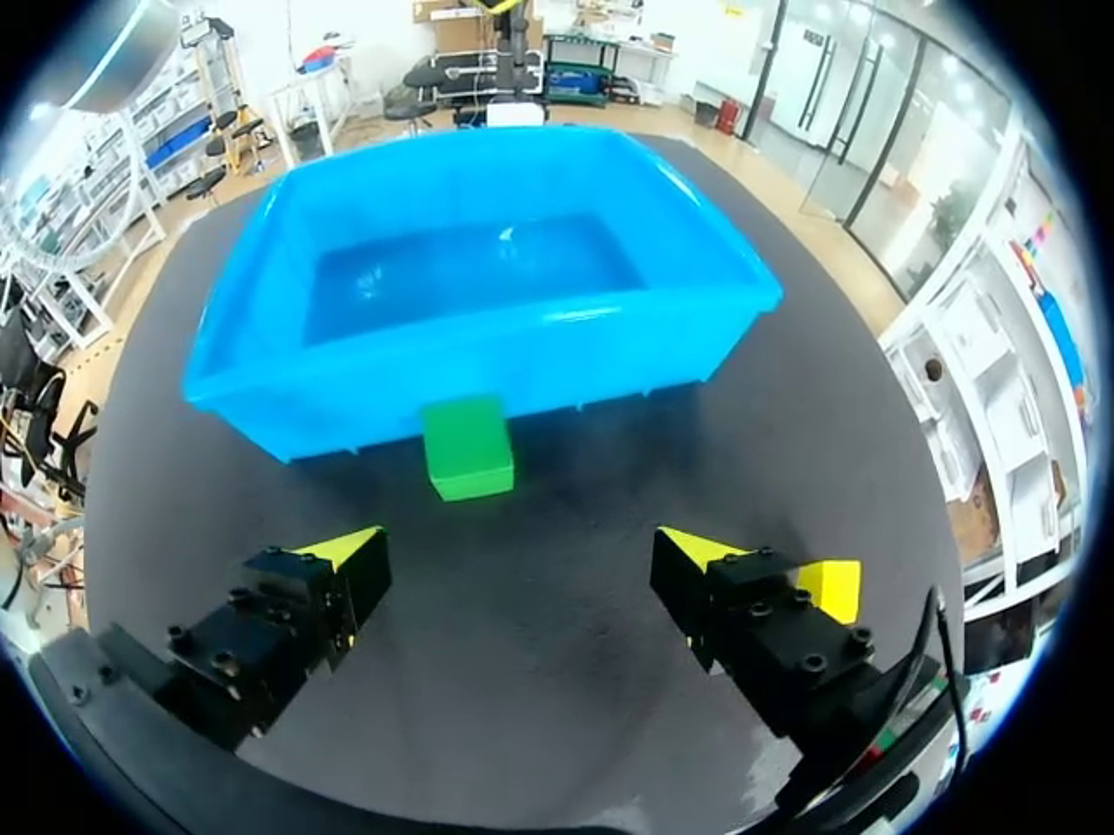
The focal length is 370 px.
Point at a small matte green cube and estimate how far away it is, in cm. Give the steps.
Location: (469, 447)
Endpoints: (425, 457), (510, 442)
Size in pixels = √((510 - 425)² + (457 - 442)²) = 86 px
True size ≈ 3.0 cm
Depth = focal length · true size / size in pixels = 370 · 3.0 / 86 = 12.9 cm
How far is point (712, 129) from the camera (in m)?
2.48
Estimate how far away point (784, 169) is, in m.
2.19
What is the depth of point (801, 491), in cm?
14.6
